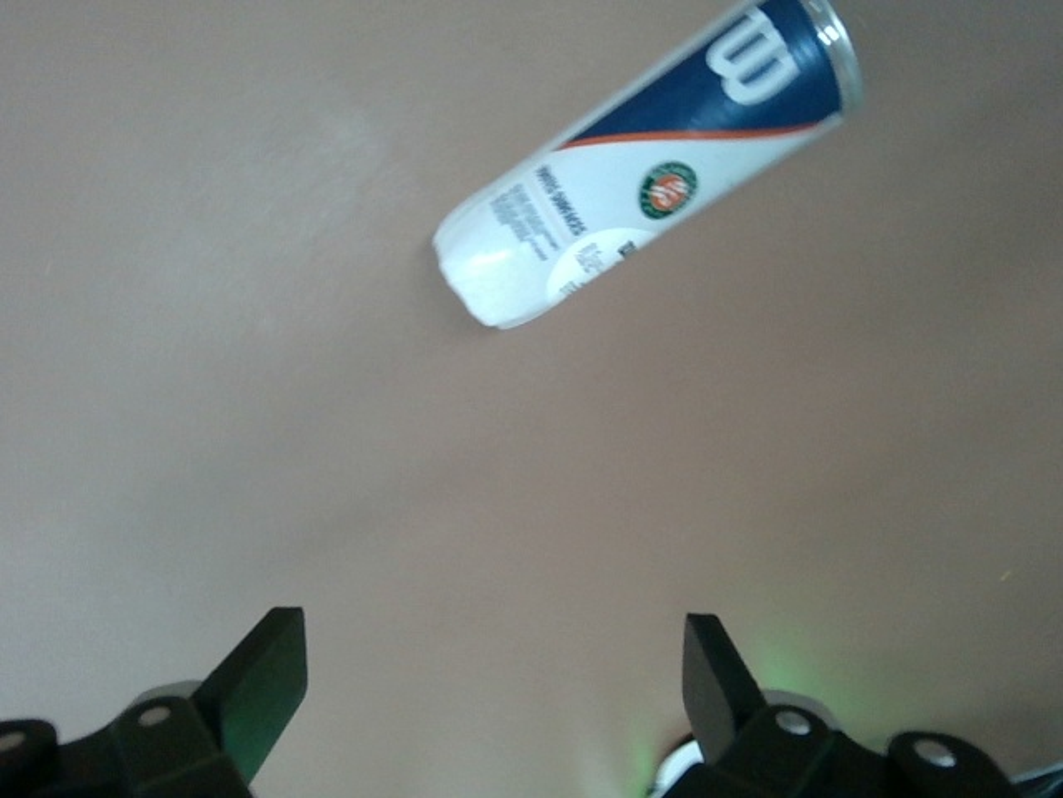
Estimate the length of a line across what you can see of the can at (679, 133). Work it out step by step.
Physical size: about 21.3 cm
Endpoints: (449, 281), (844, 29)
Size in the image = sqrt((844 - 449)^2 + (281 - 29)^2) = 469 px
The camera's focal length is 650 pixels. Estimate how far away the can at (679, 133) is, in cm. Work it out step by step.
Depth = focal length * physical size / size in the image = 650 * 21.3 / 469 = 29.5 cm
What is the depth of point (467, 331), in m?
0.421
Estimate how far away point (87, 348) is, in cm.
42.9
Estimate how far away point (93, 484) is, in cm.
48.1
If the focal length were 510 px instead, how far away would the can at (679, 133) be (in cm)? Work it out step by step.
Depth = focal length * physical size / size in the image = 510 * 21.3 / 469 = 23.2 cm
